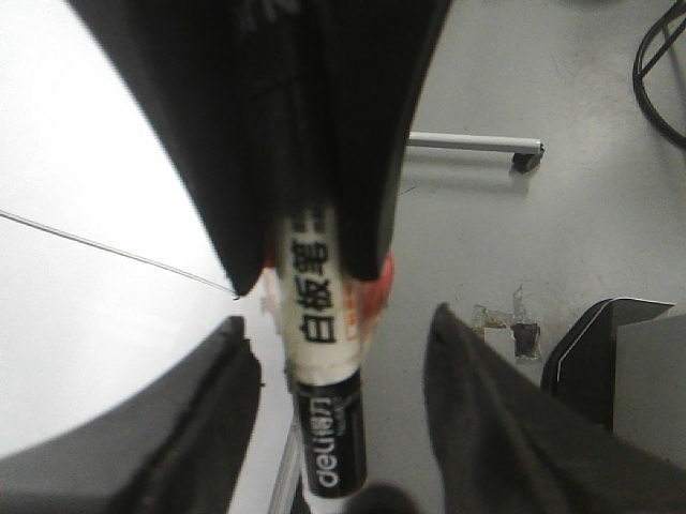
what is distance of point (250,136) to the camera
Reply in plain English.
The estimated depth of point (250,136) from the camera is 8.3 centimetres.
Point (375,235) and point (518,342): distance? Reply in plain English.
The real-world distance between point (375,235) and point (518,342) is approximately 104.7 centimetres.
Is point (602,16) set back farther from the camera than point (366,295)? True or false?
True
How far is point (375,235) from me, looking through this camera? Reply in plain English.
The camera depth at point (375,235) is 9.3 centimetres.
